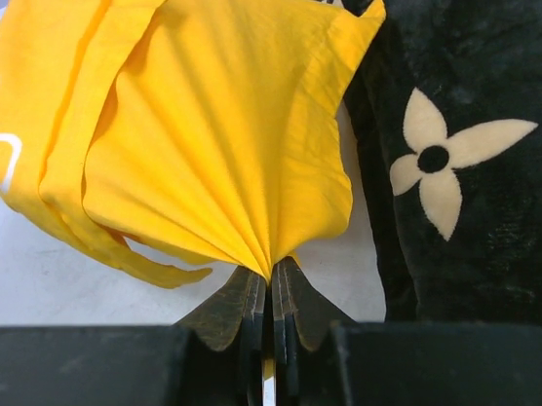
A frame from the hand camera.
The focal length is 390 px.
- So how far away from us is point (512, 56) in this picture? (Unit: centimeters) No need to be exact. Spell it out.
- Thirty-four centimetres
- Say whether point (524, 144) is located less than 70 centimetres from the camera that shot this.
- Yes
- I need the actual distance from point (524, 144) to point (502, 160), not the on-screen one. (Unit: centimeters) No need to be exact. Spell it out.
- Two centimetres
